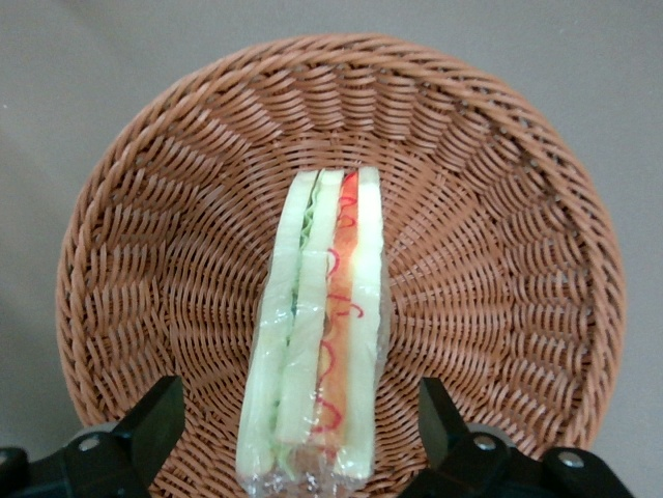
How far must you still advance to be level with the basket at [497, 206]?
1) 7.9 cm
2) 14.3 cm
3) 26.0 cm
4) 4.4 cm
1) 7.9 cm
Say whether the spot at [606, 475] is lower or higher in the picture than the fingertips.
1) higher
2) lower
2) lower
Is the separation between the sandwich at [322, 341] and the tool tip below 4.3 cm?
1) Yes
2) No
1) Yes
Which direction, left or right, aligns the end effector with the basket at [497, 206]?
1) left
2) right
2) right
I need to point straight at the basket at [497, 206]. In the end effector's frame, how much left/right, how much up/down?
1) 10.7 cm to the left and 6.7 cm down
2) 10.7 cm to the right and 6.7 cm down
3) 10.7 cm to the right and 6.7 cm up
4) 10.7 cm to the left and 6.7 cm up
3) 10.7 cm to the right and 6.7 cm up
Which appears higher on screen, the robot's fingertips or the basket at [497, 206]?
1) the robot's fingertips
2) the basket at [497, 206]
2) the basket at [497, 206]
